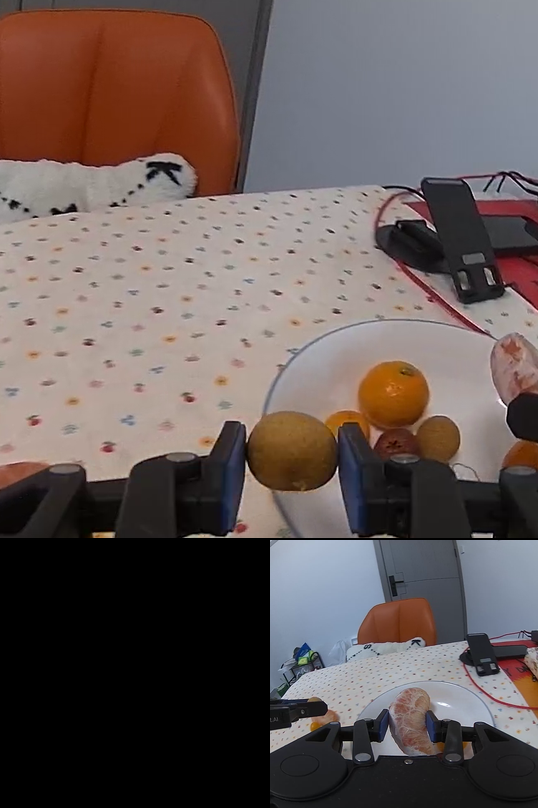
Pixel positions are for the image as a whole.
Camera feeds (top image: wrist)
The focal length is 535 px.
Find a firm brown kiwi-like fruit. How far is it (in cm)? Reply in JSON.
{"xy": [291, 450], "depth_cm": 14.3}
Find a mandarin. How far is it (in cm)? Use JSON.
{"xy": [392, 394], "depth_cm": 27.9}
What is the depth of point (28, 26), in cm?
64.9
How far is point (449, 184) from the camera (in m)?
0.47
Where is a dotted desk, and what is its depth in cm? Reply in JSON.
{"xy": [15, 316], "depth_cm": 32.5}
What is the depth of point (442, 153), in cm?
113.1
